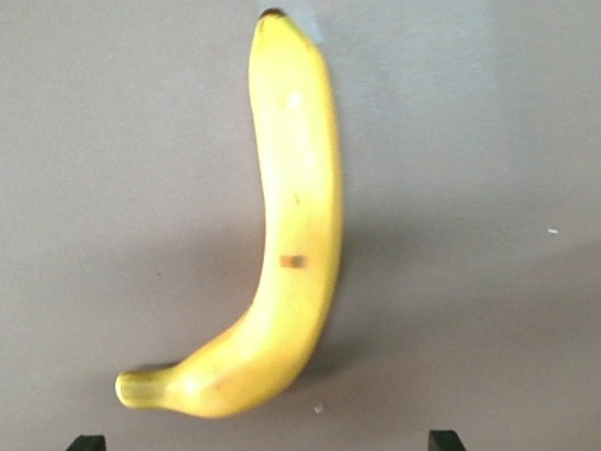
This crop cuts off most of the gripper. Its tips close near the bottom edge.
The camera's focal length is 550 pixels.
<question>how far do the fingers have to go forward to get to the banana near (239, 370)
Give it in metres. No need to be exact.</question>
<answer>Estimated 0.08 metres.</answer>
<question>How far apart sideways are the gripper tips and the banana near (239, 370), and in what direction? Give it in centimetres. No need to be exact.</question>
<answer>Around 2 centimetres to the left.</answer>
